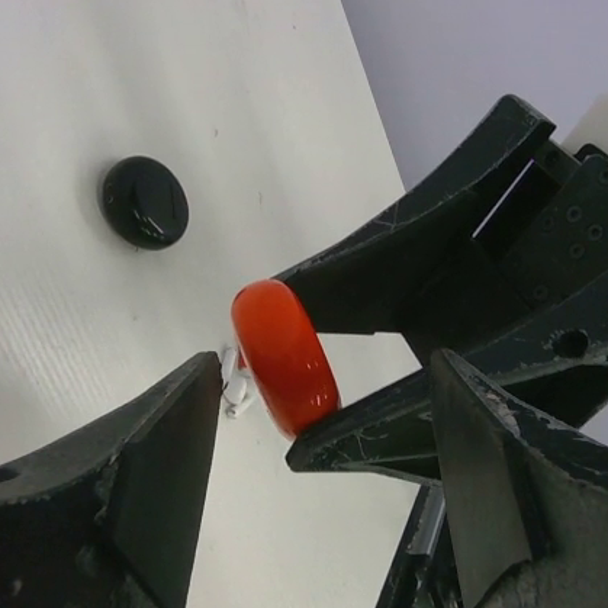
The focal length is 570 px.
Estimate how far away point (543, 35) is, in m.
0.691
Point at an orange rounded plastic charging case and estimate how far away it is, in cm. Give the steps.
Location: (279, 341)
Edge pixels: (251, 284), (315, 420)
Size in pixels = sqrt((315 - 251)**2 + (420 - 284)**2) = 150 px
Actual size ~ 4.2 cm
Distance from the camera = focal length * actual size / size in pixels = 570 * 4.2 / 150 = 16.0 cm
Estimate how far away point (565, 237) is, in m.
0.185
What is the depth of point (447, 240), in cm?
20.4
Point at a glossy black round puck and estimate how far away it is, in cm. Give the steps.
Location: (145, 211)
Edge pixels: (145, 157), (145, 248)
Size in pixels = 248 - 157 = 91 px
Actual size ~ 4.8 cm
Distance from the camera = focal length * actual size / size in pixels = 570 * 4.8 / 91 = 30.1 cm
